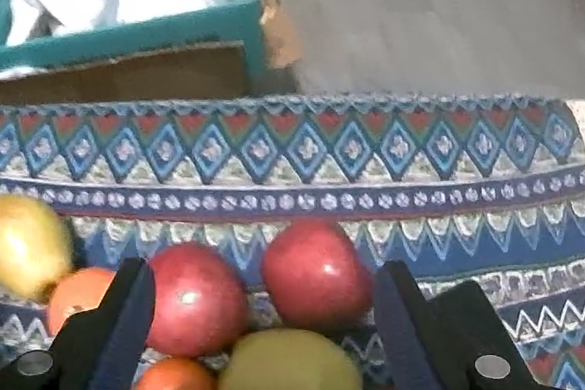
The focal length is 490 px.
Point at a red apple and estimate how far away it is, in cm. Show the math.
Position in the image: (316, 278)
Edges: (287, 227), (342, 324)
Size in the image = √((342 - 287)² + (324 - 227)²) = 112 px
Physical size ≈ 6.6 cm
Depth = focal length × physical size / size in the image = 490 × 6.6 / 112 = 28.9 cm
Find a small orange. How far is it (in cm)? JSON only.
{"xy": [175, 389], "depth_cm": 24.8}
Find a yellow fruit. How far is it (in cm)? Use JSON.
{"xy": [290, 385], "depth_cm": 23.6}
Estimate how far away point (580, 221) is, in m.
0.32
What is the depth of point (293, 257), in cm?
27.7
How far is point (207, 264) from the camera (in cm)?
26.7
